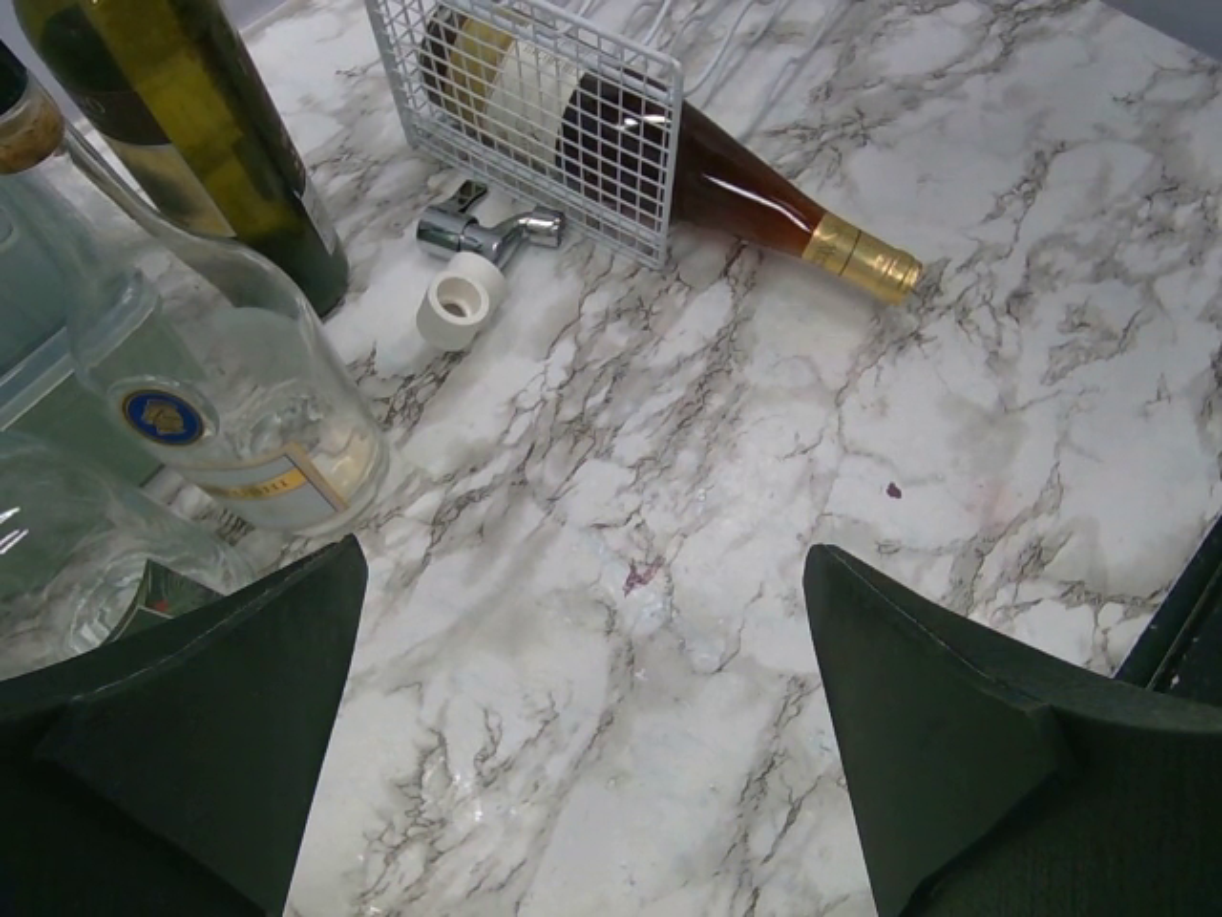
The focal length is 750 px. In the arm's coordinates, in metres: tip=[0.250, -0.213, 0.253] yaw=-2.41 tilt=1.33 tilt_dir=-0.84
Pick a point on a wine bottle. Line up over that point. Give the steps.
Wine bottle: pixel (159, 71)
Where the gripper would land: (607, 723)
Gap right in the picture: about -0.178 m
Gap up in the picture: about 0.228 m
Picture right, in the arm's axes = (cos(yaw), sin(yaw)) = (cos(-2.41), sin(-2.41)) = (-0.744, -0.668)
Picture up, in the arm's axes = (-sin(yaw), cos(yaw)) = (0.668, -0.744)
Move = gap right * picture right + gap up * picture up = -0.178 * (-0.744, -0.668) + 0.228 * (0.668, -0.744) = (0.285, -0.051) m
Target = tip + move = (0.250, -0.213) + (0.285, -0.051) = (0.535, -0.264) m
Distance to move = sqrt(0.285^2 + (-0.051)^2) = 0.290 m
Lined up before the move (within 0.02 m)? 0.290 >= 0.02, so no
